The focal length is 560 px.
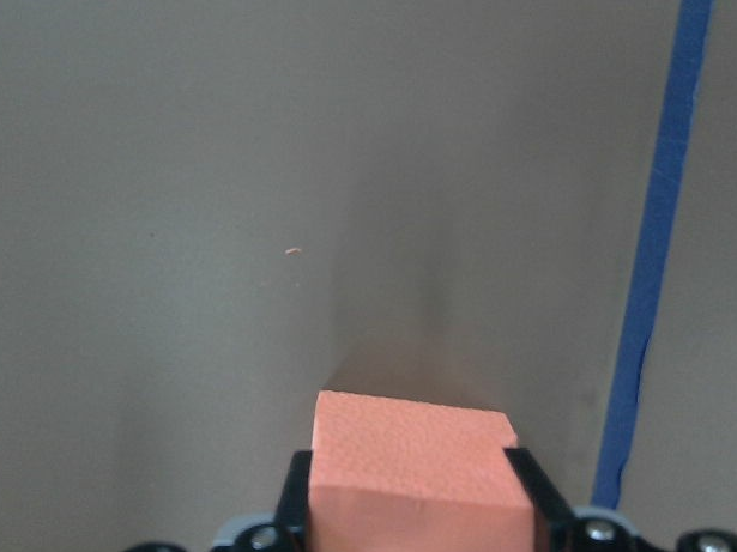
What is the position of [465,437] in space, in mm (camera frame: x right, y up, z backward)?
(27, -45, -154)

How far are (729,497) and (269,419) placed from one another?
155 mm

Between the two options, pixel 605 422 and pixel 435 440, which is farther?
pixel 605 422

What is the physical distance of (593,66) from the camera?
0.169m

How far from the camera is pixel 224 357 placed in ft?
0.589

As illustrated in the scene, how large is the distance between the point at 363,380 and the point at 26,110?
0.135 meters

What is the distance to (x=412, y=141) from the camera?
0.172m

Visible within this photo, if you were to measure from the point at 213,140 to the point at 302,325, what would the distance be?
6.4cm

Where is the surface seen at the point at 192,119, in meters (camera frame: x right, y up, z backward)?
(-0.054, 0.048, -0.172)

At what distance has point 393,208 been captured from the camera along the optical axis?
0.572 ft

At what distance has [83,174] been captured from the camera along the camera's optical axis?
174mm

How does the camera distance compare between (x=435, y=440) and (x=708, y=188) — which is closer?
(x=435, y=440)

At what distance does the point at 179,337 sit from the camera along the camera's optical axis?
17.9cm

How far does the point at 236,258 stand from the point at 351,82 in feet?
0.214

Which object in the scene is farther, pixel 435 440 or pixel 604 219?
pixel 604 219

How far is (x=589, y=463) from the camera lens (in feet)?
0.597

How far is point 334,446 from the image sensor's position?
13.9 centimetres

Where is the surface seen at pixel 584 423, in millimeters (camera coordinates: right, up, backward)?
(70, -48, -181)

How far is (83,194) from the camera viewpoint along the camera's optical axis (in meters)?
0.174

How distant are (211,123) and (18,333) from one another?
0.303 feet
